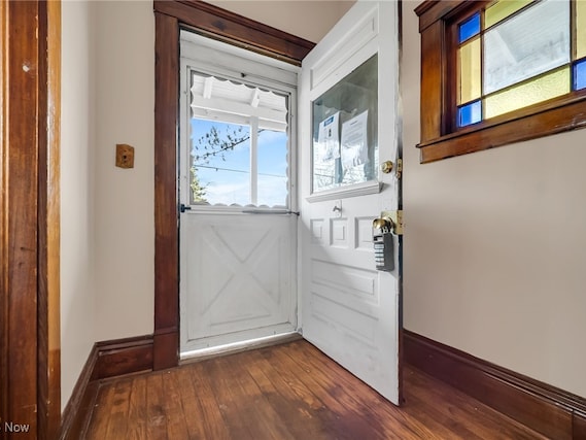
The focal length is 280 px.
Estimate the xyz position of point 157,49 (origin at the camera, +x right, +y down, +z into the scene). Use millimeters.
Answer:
(-777, -976, 1611)

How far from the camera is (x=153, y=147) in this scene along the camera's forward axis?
1.59m

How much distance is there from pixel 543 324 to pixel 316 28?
2337 mm

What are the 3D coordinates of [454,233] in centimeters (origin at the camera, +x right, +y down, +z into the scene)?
(83, 7, 138)

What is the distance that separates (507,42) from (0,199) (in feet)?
6.40

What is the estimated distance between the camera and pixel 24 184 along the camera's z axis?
0.74 meters

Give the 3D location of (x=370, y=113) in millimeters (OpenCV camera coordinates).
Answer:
(427, -583, 1502)

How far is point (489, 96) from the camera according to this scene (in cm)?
131

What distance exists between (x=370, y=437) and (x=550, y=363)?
2.46 feet

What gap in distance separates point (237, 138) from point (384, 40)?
1.13 meters

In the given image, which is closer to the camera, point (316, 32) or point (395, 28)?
point (395, 28)

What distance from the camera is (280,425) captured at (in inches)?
43.7

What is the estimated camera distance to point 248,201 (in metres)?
2.02

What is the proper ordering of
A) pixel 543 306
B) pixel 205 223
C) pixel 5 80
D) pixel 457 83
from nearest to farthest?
pixel 5 80 < pixel 543 306 < pixel 457 83 < pixel 205 223

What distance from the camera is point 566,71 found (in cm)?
105

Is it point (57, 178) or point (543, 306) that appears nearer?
point (57, 178)

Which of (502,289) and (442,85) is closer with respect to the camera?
(502,289)

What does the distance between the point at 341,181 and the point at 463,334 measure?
1036 mm

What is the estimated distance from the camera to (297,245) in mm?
2119

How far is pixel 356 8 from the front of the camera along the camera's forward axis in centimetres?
146

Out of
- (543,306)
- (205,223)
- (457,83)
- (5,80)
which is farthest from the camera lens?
(205,223)

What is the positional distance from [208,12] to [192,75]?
384 millimetres

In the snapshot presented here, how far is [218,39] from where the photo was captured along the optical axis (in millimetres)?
1828
